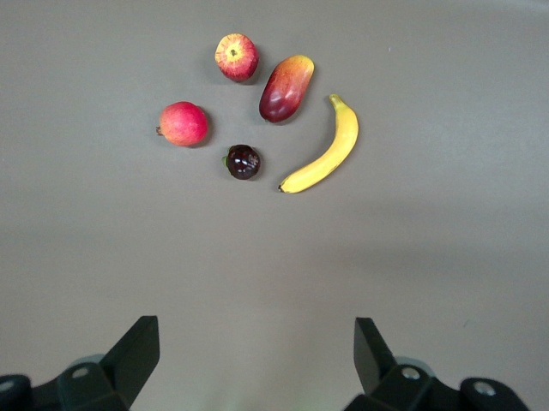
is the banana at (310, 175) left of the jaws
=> no
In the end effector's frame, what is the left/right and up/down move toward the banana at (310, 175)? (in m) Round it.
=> It's 0.07 meters right and 0.08 meters up.
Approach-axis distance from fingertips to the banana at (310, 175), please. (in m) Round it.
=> Around 0.42 meters to go.
